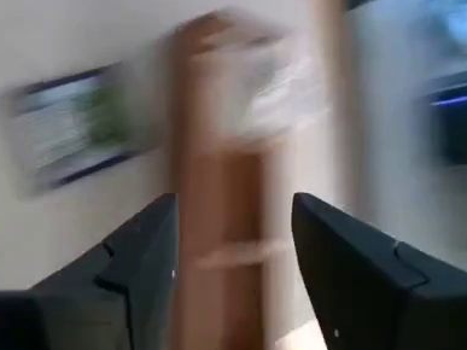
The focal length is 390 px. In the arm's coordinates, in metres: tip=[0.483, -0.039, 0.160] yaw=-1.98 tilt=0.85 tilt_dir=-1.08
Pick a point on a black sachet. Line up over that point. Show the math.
Black sachet: pixel (73, 130)
Where the gripper would land: (66, 231)
Gap right in the image ~ -0.003 m
Gap up in the image ~ 0.062 m
Image right, in the arm's axes = (cos(yaw), sin(yaw)) = (cos(-1.98), sin(-1.98)) = (-0.398, -0.917)
Image up, in the arm's axes = (-sin(yaw), cos(yaw)) = (0.917, -0.398)
Move = gap right * image right + gap up * image up = -0.003 * (-0.398, -0.917) + 0.062 * (0.917, -0.398) = (0.058, -0.022) m
Goal = tip + move = (0.483, -0.039) + (0.058, -0.022) = (0.541, -0.061) m
Length of the move = sqrt(0.058**2 + (-0.022)**2) = 0.062 m
Lined up before the move (within 0.02 m)? 0.062 >= 0.02, so no
